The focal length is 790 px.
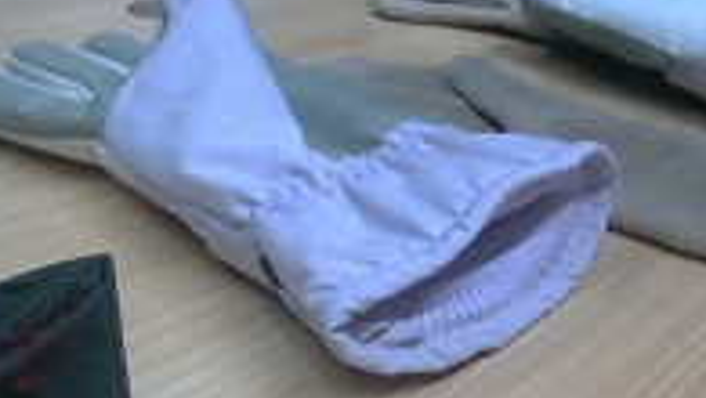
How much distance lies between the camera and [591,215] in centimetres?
23.2

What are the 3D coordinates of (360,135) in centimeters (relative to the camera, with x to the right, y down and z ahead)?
(0.4, -2.2, 28.0)

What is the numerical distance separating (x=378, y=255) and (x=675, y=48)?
23.3cm

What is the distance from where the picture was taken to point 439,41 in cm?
45.0

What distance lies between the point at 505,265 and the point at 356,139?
8.5cm

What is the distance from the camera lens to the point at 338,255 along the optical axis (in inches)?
7.63

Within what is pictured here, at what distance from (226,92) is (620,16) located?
21.8 cm

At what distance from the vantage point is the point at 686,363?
0.201 meters

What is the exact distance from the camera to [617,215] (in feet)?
0.867

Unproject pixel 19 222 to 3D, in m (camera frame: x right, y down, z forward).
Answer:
(-0.104, 0.008, 0.262)

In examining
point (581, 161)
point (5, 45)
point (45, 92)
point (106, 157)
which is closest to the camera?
point (581, 161)

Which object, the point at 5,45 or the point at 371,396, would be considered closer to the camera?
the point at 371,396

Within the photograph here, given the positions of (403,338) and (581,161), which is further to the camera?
(581,161)

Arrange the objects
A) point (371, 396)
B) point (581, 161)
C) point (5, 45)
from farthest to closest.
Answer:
point (5, 45), point (581, 161), point (371, 396)

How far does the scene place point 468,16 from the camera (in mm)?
470

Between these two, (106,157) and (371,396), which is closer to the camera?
(371,396)

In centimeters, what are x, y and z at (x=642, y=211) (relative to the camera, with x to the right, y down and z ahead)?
(10.1, 0.4, 26.4)

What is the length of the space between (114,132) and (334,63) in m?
0.170

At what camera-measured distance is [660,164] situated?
29.9 centimetres

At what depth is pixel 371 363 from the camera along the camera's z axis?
185 mm

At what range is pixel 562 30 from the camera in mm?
410

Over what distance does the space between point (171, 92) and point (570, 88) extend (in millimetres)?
214

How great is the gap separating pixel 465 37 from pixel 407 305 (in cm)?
29.5
